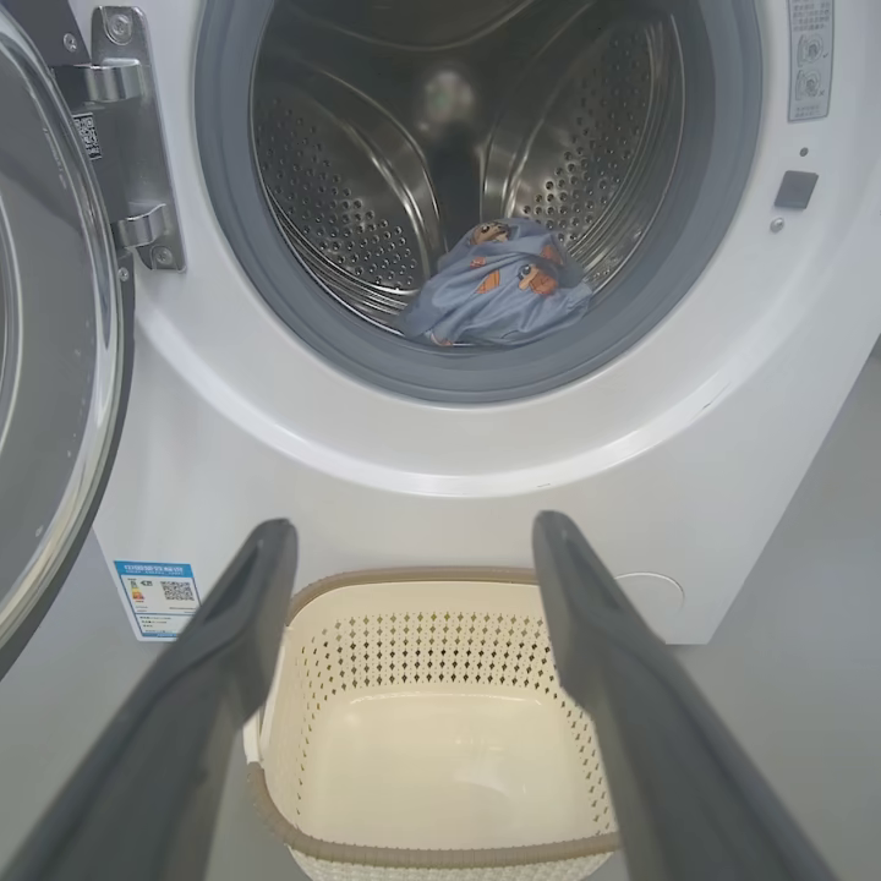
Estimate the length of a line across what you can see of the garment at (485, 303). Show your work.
Physical size ≈ 12.1 cm
Edge pixels: (434, 343), (559, 248)
Apparent size = √((559 - 434)² + (343 - 248)²) = 157 px
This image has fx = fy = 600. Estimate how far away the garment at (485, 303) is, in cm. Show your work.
Distance = focal length · physical size / apparent size = 600 · 12.1 / 157 = 46.2 cm
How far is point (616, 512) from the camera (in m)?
0.483
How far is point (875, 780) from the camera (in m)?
0.502
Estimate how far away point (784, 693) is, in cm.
57.3
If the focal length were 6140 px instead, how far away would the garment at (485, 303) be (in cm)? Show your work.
Distance = focal length · physical size / apparent size = 6140 · 12.1 / 157 = 473.2 cm
